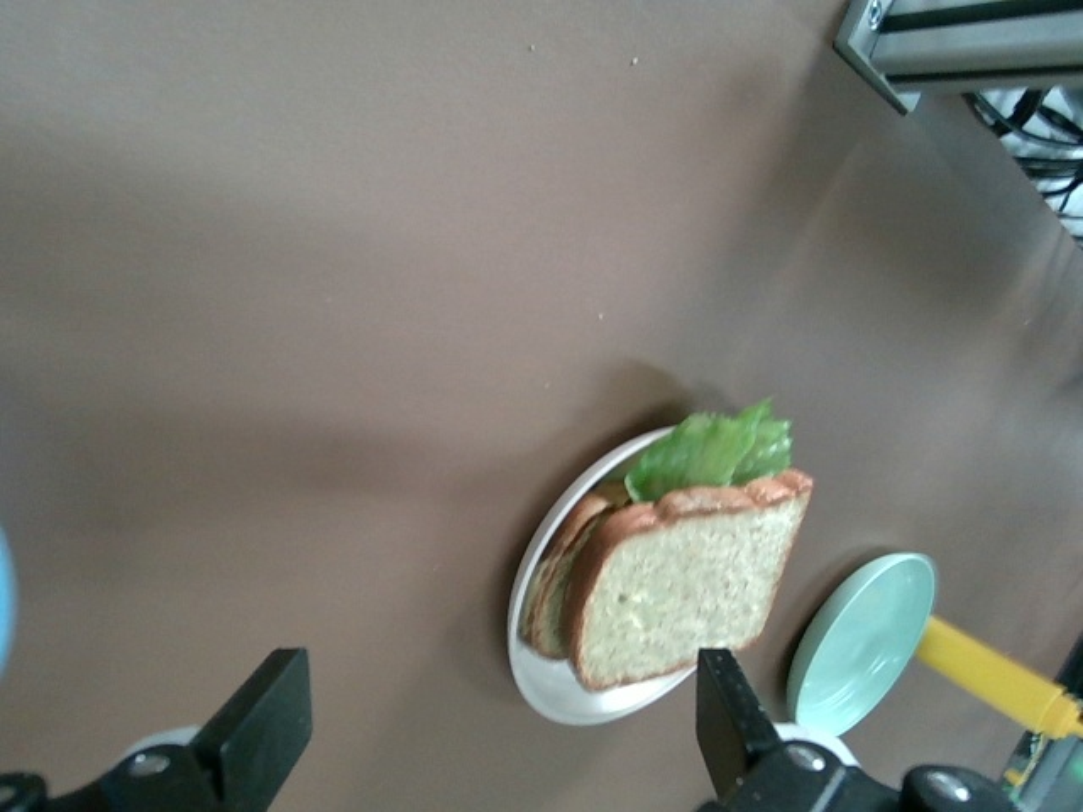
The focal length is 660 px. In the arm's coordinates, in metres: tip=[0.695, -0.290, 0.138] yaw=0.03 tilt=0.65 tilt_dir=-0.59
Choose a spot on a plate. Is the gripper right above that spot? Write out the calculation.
Plate: pixel (557, 685)
Where the gripper would land: (340, 438)
Gap right in the picture: about 0.095 m
Gap up in the picture: about -0.189 m
Picture right, in the arm's axes = (cos(yaw), sin(yaw)) = (cos(0.03), sin(0.03)) = (1.000, 0.030)
Picture up, in the arm's axes = (-sin(yaw), cos(yaw)) = (-0.030, 1.000)
Move = gap right * picture right + gap up * picture up = 0.095 * (1.000, 0.030) + (-0.189) * (-0.030, 1.000) = (0.101, -0.186) m
Target = tip + move = (0.695, -0.290) + (0.101, -0.186) = (0.796, -0.476) m
Distance to move = sqrt(0.101^2 + (-0.186)^2) = 0.212 m
Lined up (within 0.02 m)? 0.212 >= 0.02, so no
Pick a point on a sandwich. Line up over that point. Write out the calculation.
Sandwich: pixel (686, 574)
Where the gripper would land: (340, 438)
Gap right in the picture: about 0.152 m
Gap up in the picture: about -0.102 m
Picture right, in the arm's axes = (cos(yaw), sin(yaw)) = (cos(0.03), sin(0.03)) = (1.000, 0.030)
Picture up, in the arm's axes = (-sin(yaw), cos(yaw)) = (-0.030, 1.000)
Move = gap right * picture right + gap up * picture up = 0.152 * (1.000, 0.030) + (-0.102) * (-0.030, 1.000) = (0.155, -0.097) m
Target = tip + move = (0.695, -0.290) + (0.155, -0.097) = (0.850, -0.387) m
Distance to move = sqrt(0.155^2 + (-0.097)^2) = 0.183 m
Already lined up (within 0.02 m)? 0.183 >= 0.02, so no
